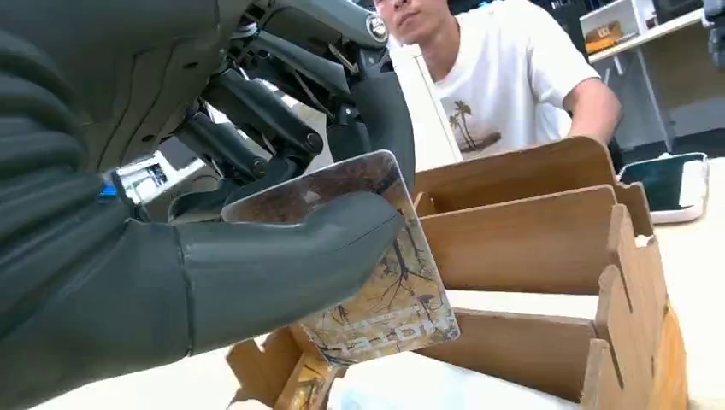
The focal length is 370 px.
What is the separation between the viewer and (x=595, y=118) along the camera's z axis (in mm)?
659

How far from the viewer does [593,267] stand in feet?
0.52

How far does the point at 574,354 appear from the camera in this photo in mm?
119

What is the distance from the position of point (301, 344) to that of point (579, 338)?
18.7 centimetres

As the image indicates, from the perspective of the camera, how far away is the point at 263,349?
0.799 feet

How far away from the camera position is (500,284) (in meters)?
0.19

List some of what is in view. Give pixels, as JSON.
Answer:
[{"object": "glossy card", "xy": [376, 282]}]

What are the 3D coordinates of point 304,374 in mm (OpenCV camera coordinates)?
(-37, 111, 245)

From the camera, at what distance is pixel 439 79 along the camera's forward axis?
2.582ft

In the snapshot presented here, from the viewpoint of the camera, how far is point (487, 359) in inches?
5.74

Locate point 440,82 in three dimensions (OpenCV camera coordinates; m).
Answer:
(0.168, -0.267, 0.787)

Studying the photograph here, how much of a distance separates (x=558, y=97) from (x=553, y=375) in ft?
2.35

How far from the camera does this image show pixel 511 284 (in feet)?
0.60
